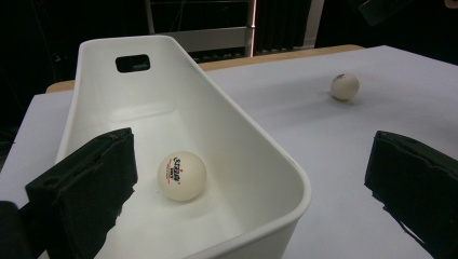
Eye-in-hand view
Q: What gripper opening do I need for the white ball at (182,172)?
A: Approx. 3.8 cm.
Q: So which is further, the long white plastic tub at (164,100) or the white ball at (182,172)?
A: The long white plastic tub.
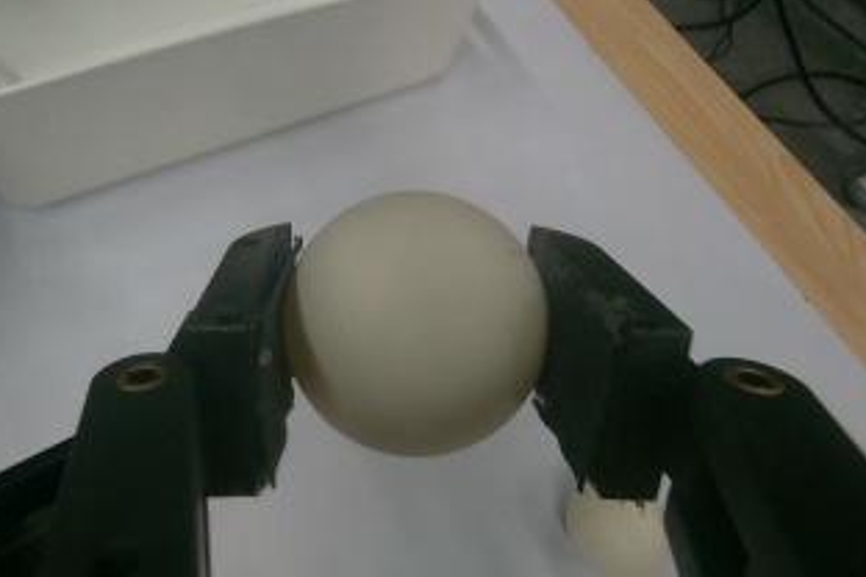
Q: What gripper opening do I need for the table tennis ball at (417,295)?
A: Approx. 3.8 cm.
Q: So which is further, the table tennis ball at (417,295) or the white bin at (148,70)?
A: The white bin.
